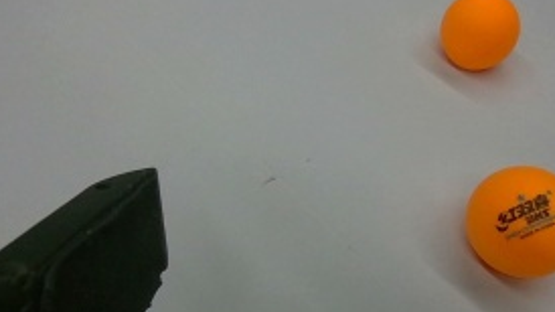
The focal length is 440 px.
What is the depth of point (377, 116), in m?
0.209
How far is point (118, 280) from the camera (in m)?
0.070
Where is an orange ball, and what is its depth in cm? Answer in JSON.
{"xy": [479, 31], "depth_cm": 21.5}
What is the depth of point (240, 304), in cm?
14.8
